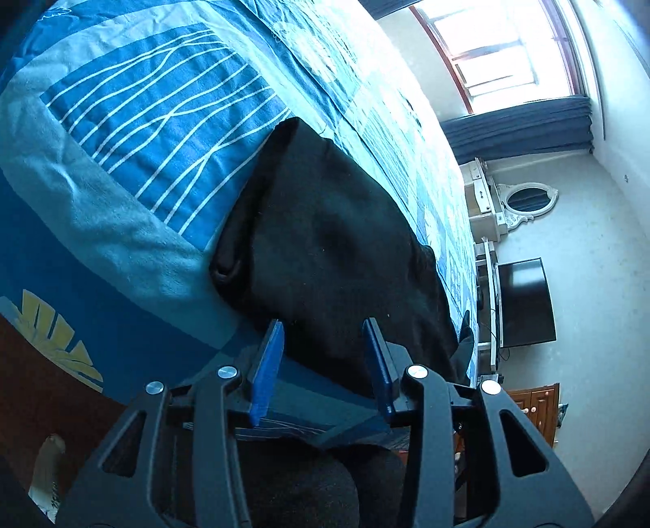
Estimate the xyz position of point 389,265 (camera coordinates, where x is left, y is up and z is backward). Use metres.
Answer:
(-0.061, -0.002, -0.231)

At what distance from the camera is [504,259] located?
2.208 m

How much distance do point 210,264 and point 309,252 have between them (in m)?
0.062

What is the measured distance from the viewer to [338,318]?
0.166 meters

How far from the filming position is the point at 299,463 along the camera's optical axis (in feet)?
0.633

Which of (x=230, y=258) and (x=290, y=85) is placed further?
(x=290, y=85)

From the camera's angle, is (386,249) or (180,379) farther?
(386,249)

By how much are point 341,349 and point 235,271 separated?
0.090 m

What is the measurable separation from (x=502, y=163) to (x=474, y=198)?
112.4 cm

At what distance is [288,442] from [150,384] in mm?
234

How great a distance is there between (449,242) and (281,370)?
0.659 meters

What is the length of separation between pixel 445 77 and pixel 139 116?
3327 millimetres

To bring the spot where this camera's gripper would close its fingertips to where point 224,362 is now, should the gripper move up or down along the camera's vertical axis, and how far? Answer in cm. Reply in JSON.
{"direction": "down", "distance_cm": 2.4}

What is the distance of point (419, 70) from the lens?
215.8cm

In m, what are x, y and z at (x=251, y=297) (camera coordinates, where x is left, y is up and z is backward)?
(0.037, -0.018, -0.121)

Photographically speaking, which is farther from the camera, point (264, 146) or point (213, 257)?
point (264, 146)

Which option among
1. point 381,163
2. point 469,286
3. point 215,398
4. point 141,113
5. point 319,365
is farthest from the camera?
point 469,286

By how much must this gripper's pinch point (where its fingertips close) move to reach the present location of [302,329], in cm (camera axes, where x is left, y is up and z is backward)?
(1.3, -0.4, -1.0)

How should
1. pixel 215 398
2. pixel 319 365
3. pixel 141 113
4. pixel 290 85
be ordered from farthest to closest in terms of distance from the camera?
pixel 290 85 > pixel 319 365 > pixel 141 113 > pixel 215 398

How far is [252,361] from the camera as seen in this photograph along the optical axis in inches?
3.35

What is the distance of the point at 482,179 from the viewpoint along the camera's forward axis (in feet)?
7.985

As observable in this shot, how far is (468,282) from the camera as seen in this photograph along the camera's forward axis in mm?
867

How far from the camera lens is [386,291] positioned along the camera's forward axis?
0.221 m

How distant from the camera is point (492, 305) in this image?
66.73 inches

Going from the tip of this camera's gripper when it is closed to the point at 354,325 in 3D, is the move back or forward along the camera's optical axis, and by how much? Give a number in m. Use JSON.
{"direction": "forward", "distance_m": 0.048}

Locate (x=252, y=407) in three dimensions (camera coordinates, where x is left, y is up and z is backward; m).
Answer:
(0.022, -0.045, -0.066)

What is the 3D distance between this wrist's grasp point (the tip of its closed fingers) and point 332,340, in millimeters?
32
